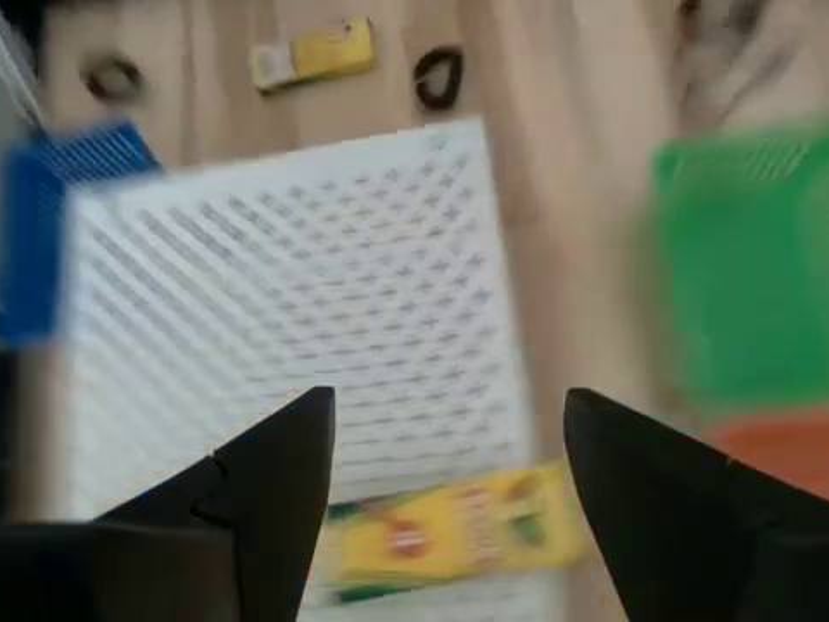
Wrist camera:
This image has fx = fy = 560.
Find the left/right offset of the yellow box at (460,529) relative to the tips of the gripper. Answer in cm. 1.2 right
So is the white perforated board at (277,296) left of the fingers, or right of them? left
The white perforated board: still ahead of the fingertips after they advance 30 cm in the direction they face? (yes/no) no
With 10 cm more along my pointing direction, would I still be short of the yellow box? (yes/no) no
